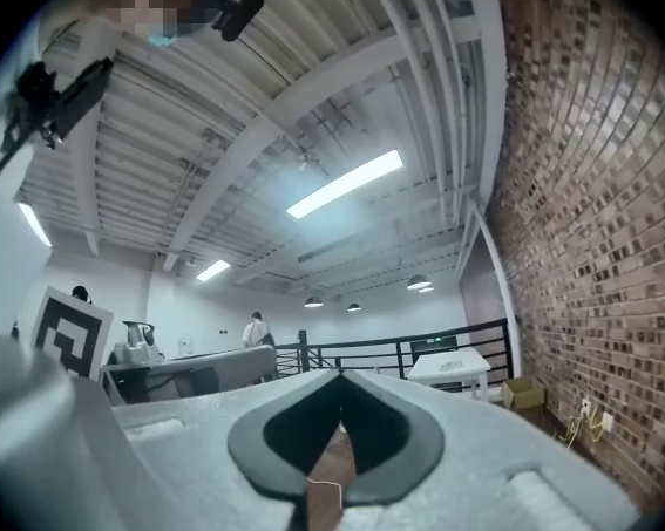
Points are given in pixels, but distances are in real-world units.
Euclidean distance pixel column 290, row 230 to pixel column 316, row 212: 0.67 meters
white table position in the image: column 447, row 365
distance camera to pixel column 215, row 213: 2.47 meters
